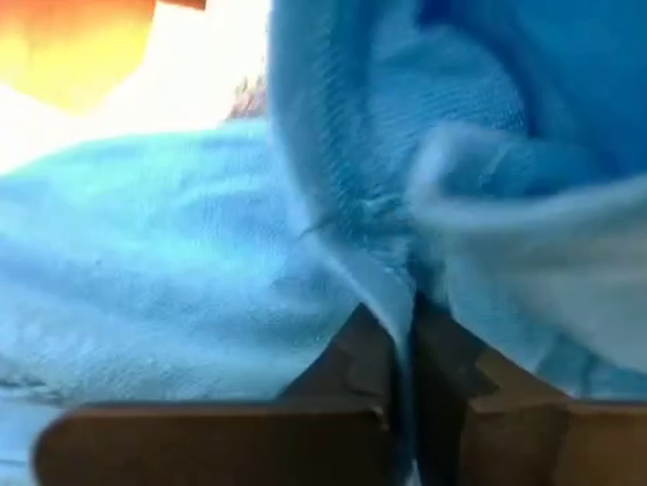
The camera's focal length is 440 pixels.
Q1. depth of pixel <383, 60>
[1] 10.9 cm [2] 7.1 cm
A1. [1] 10.9 cm

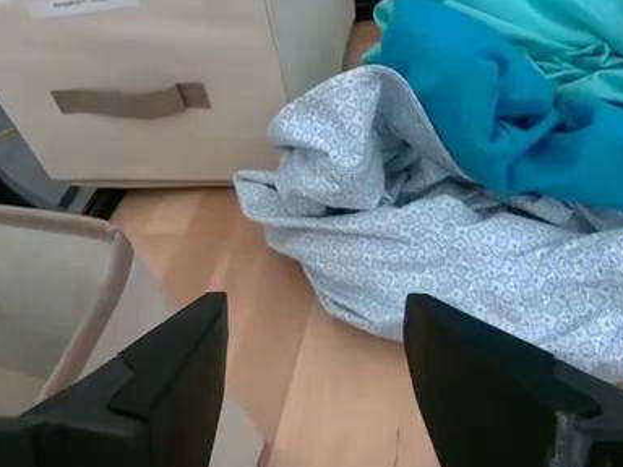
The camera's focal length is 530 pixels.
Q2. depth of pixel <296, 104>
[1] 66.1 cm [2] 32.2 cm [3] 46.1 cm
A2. [2] 32.2 cm

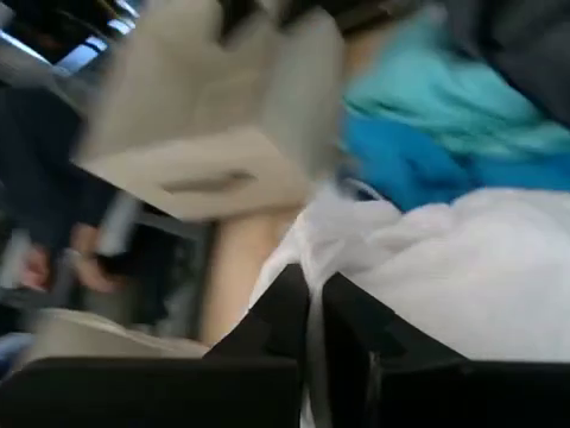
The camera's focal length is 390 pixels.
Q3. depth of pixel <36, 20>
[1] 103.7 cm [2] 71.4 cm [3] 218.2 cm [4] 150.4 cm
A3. [3] 218.2 cm

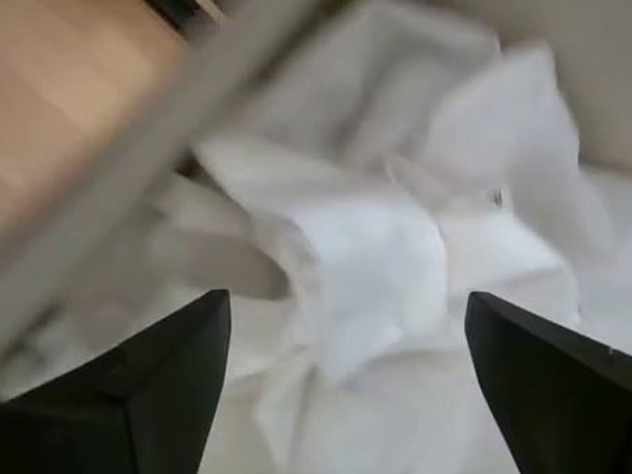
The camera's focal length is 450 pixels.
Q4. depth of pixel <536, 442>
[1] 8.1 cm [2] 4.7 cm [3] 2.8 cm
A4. [1] 8.1 cm

